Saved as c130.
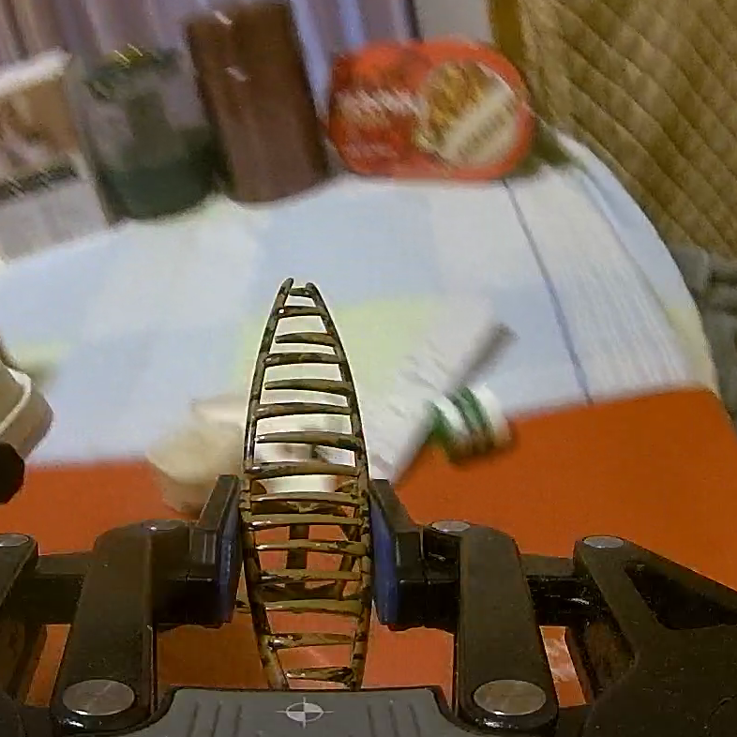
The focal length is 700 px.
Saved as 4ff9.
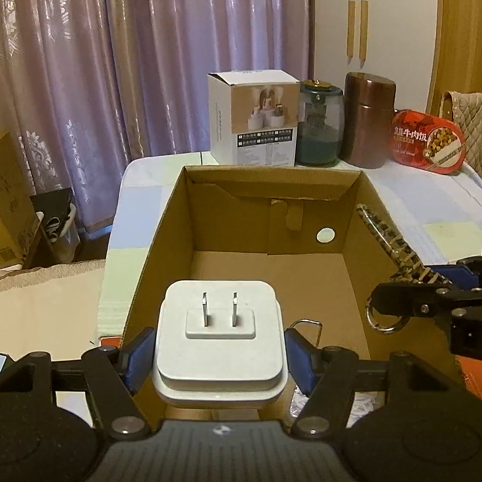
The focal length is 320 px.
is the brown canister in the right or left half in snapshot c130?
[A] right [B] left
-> [B] left
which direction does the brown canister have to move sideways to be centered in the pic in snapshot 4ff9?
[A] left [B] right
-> [A] left
